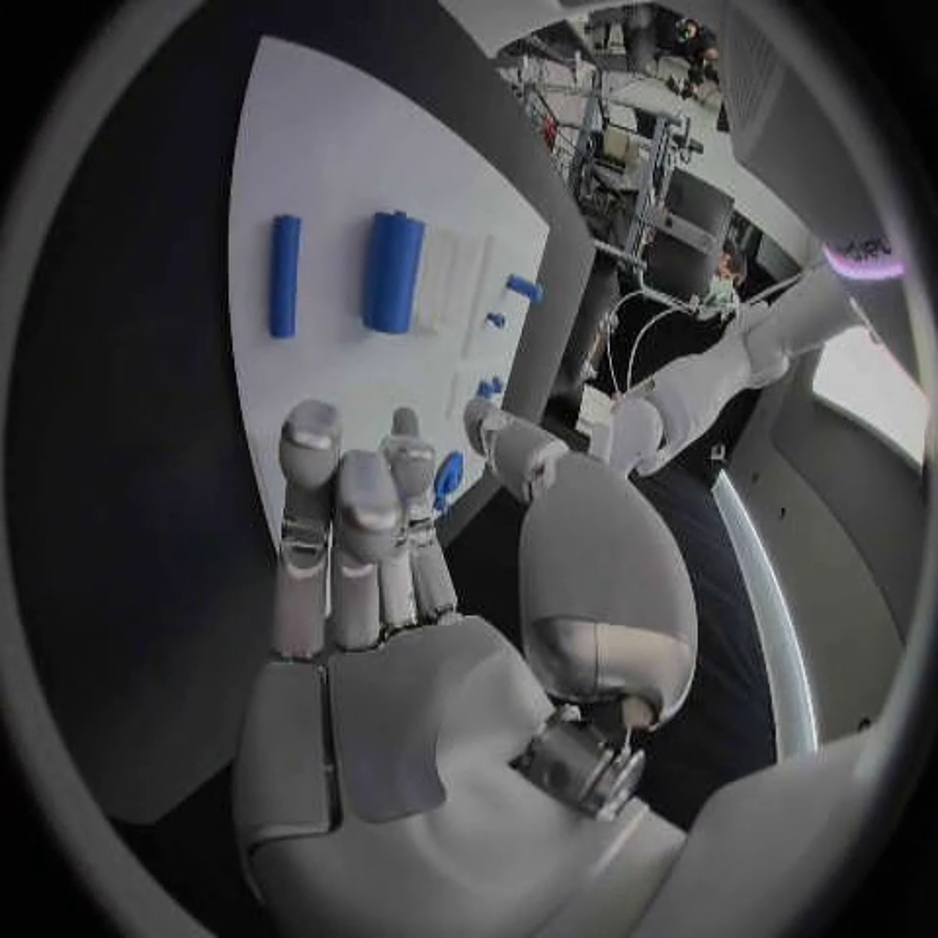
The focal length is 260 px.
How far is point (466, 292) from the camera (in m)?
0.23
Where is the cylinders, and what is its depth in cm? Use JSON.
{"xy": [391, 270], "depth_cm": 12.8}
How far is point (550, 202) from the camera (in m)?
0.28
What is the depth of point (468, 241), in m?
0.20
